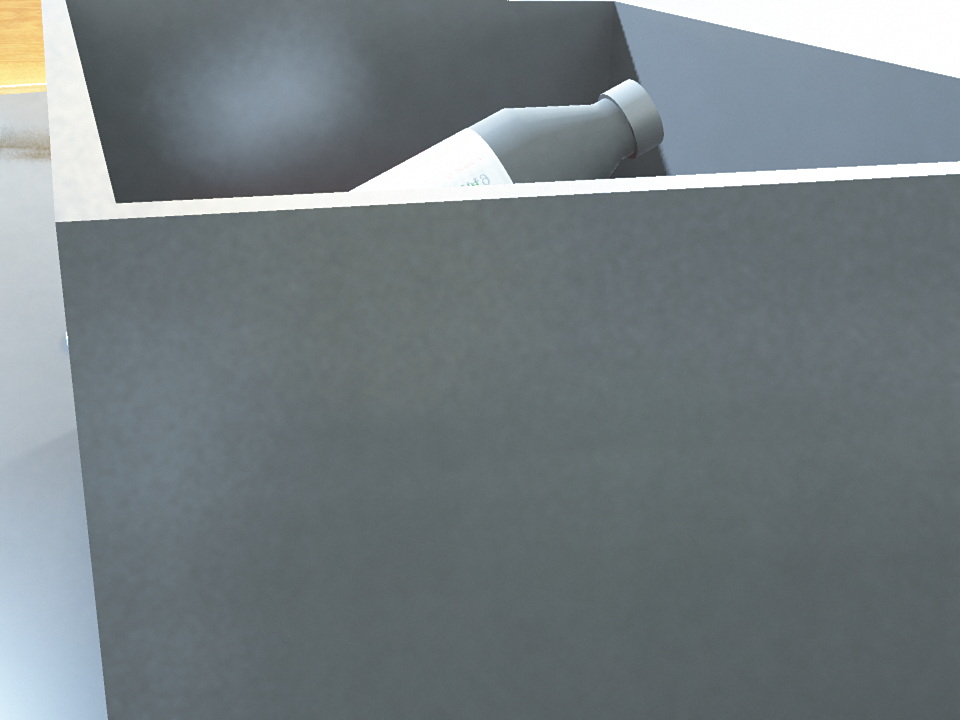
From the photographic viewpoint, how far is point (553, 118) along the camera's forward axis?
46.3 centimetres

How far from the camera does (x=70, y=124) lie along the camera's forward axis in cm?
26.6

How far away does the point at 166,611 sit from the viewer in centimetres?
22.5

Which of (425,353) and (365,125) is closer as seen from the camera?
(425,353)

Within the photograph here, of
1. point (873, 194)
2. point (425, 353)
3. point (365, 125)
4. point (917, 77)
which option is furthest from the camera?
point (365, 125)

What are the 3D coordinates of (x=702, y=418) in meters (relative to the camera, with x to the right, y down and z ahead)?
(0.048, 0.013, 0.252)

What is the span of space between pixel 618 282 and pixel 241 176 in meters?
0.396

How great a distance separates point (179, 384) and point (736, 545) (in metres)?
0.134

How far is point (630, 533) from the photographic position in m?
0.257

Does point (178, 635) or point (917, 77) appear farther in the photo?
point (917, 77)

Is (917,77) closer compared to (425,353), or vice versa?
(425,353)

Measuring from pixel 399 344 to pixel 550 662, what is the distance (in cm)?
8.9

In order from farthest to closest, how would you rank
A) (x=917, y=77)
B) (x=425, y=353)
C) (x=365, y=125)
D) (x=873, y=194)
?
(x=365, y=125) > (x=917, y=77) > (x=873, y=194) > (x=425, y=353)

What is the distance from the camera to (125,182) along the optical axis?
573 mm

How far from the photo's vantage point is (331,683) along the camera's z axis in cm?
24.5

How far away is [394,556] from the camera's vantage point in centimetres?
23.8

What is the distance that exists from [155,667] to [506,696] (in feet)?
0.260

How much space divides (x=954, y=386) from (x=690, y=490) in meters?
0.071

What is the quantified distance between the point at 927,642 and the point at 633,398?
124mm

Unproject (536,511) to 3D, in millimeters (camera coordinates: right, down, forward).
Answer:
(12, 32, 246)

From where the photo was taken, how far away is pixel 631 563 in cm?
26.1

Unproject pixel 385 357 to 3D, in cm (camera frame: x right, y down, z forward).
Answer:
(-1.8, 0.0, 22.1)

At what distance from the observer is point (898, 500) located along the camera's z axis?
28.2 cm
